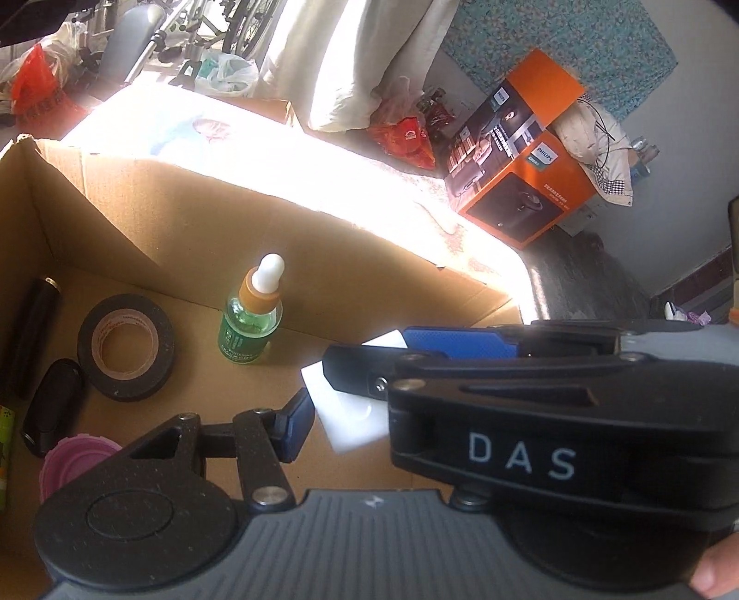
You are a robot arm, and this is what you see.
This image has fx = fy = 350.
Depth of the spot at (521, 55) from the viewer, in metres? 1.254 m
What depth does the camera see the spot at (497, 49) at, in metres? 1.254 m
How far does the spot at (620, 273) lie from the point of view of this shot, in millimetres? 2465 mm
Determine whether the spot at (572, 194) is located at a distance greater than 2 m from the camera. no
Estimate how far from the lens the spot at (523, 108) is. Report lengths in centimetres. 104.3 cm
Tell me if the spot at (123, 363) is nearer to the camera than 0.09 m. no
